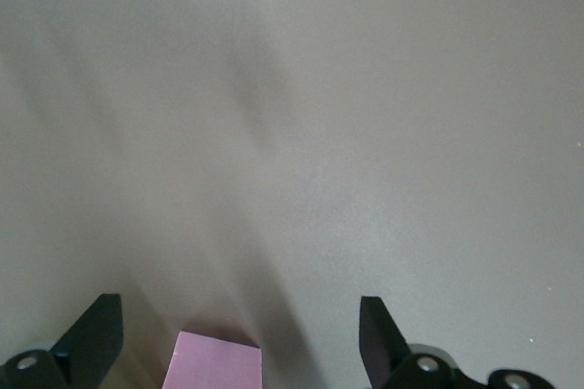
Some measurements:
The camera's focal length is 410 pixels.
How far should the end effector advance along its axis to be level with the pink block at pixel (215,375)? 0.089 meters
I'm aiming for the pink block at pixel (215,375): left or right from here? left
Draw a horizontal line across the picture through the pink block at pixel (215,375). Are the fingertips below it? no
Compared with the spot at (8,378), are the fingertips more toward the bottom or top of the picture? top
